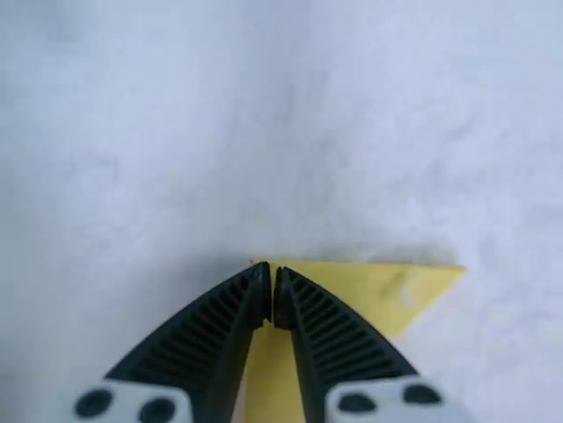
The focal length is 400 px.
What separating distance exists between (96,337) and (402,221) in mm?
126

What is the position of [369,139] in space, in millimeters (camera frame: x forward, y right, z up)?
(158, 36, 26)

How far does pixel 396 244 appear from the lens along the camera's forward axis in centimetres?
14.8

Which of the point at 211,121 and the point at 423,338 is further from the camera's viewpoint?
the point at 211,121

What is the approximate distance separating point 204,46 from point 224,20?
0.01 meters

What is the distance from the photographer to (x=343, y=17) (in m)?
0.17

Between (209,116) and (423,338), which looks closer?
(423,338)

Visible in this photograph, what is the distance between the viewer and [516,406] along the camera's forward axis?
0.13 meters

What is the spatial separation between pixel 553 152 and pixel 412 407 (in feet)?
0.40

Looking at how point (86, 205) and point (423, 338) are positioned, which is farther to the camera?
point (86, 205)

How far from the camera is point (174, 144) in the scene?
0.551ft

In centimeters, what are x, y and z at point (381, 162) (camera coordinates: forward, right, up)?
(15.5, 4.1, 1.7)

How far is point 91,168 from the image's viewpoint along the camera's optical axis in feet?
0.56

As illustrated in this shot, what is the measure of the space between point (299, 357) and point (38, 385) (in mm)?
122

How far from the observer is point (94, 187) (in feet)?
0.56

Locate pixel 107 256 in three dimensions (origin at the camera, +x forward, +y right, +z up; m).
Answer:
(0.162, -0.068, -0.020)

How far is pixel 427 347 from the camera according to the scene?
14.1cm

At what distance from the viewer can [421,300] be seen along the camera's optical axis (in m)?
0.14

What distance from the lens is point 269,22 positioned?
0.17 m

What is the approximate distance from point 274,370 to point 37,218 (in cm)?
11.8

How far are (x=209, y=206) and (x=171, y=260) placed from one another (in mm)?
26
